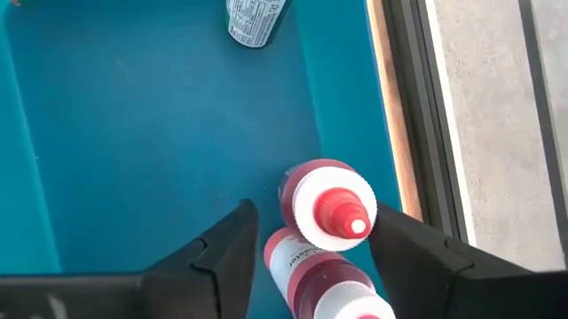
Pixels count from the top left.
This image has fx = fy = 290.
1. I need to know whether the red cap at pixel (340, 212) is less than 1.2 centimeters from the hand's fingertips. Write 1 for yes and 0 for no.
0
